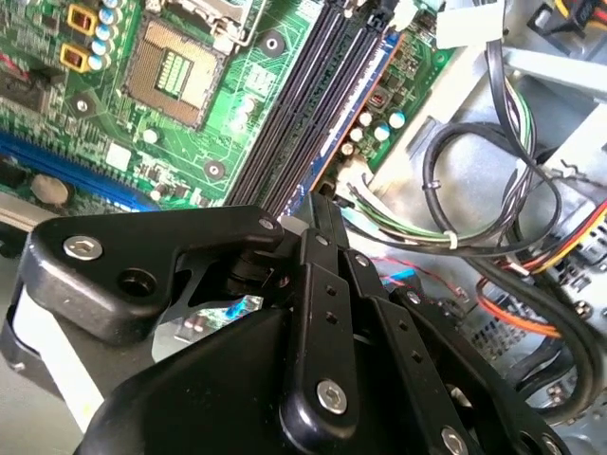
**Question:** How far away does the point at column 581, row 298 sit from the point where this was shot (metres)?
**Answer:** roughly 0.229 metres

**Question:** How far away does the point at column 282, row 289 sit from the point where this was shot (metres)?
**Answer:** roughly 0.107 metres

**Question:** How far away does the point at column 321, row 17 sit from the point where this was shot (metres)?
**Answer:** roughly 0.173 metres

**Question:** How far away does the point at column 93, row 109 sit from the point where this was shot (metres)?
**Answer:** roughly 0.200 metres

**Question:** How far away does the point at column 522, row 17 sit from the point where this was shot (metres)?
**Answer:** roughly 0.180 metres

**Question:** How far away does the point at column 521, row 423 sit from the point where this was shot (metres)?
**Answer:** roughly 0.081 metres

